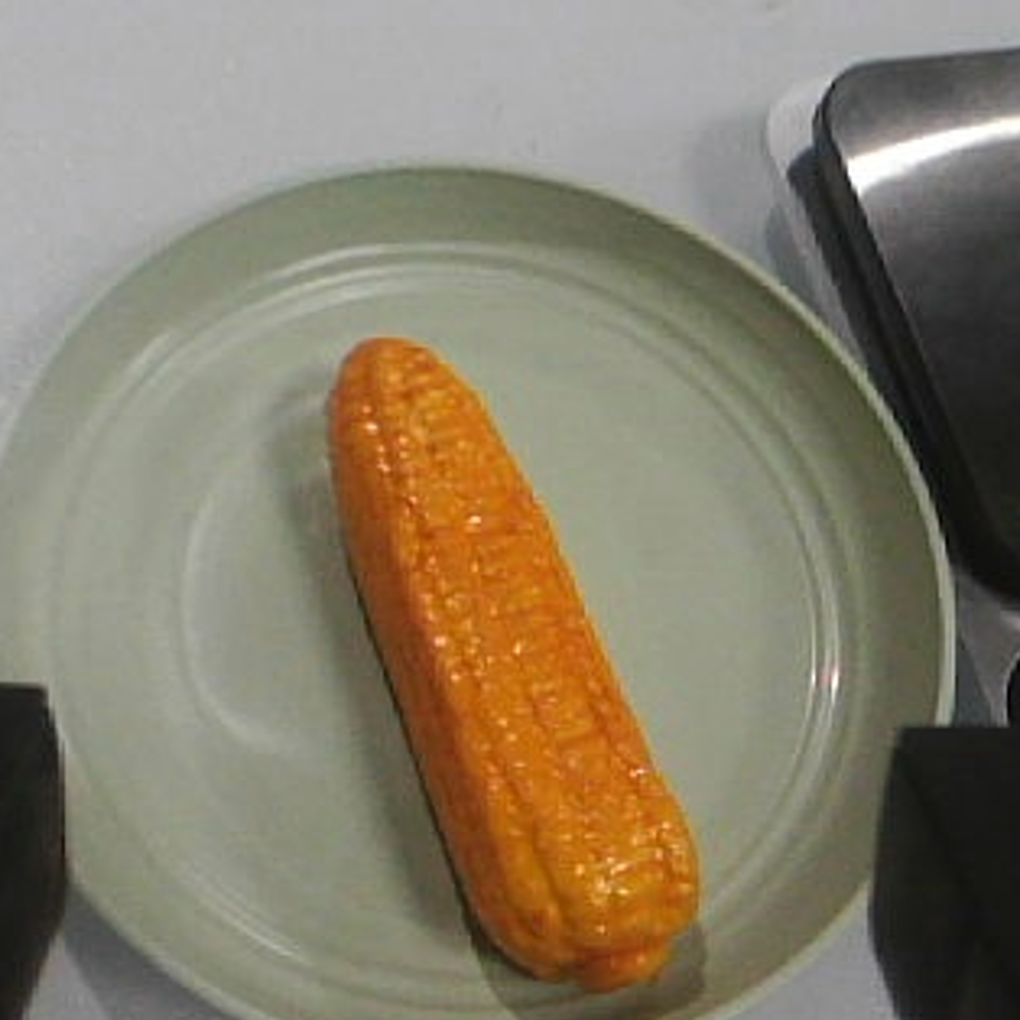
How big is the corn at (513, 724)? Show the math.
Real span ≈ 13.3 cm
Edges: (345, 359), (632, 981)
Span in pixels = √((632 − 345)² + (981 − 359)²) = 685 px
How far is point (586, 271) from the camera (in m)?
0.374
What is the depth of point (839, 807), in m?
0.319
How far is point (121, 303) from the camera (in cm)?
33.5
